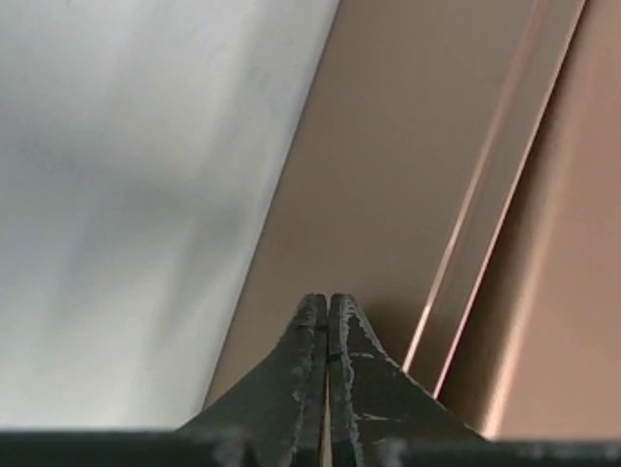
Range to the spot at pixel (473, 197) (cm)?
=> approximately 13.7 cm
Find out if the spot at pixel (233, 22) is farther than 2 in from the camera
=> yes
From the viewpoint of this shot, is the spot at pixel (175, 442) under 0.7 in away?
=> no
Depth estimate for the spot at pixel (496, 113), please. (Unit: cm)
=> approximately 13.5 cm
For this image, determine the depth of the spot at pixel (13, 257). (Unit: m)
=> approximately 0.133 m
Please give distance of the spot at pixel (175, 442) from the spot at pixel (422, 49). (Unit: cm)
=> approximately 12.9 cm
